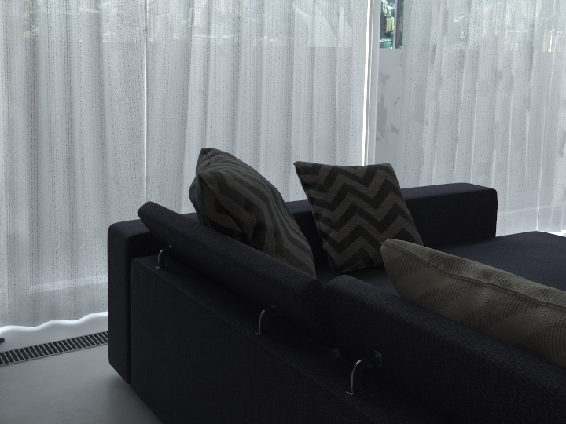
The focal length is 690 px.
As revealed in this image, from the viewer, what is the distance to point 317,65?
3.12m

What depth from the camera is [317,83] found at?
10.3ft

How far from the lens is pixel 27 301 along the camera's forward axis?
2571 millimetres

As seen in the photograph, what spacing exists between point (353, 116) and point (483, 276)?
7.14 ft

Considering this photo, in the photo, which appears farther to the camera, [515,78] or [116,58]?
[515,78]

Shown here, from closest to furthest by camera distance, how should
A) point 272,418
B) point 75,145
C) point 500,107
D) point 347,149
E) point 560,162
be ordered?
point 272,418 < point 75,145 < point 347,149 < point 500,107 < point 560,162

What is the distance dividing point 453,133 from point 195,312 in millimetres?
2247

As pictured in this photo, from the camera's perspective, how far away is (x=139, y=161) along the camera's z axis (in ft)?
8.85

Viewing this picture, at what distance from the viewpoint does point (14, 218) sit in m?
2.51

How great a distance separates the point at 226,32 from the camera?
9.20ft

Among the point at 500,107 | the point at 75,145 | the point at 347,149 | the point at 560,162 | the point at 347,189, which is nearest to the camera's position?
the point at 347,189

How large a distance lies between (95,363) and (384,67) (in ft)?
6.80

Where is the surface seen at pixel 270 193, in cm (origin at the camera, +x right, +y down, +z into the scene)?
(-3, -5, 193)

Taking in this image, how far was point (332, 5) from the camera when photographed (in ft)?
9.96

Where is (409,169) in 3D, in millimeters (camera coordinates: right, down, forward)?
(626, -214, 3470)

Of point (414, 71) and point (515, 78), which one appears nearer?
point (414, 71)

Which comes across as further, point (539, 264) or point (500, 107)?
point (500, 107)

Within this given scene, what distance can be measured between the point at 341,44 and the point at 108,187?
128 cm

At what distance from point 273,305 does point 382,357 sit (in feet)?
1.04

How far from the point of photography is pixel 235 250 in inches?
62.0

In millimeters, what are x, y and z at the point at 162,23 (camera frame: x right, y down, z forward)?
(-476, -746, 2669)

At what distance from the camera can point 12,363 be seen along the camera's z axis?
2313 millimetres

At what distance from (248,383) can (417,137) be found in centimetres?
218
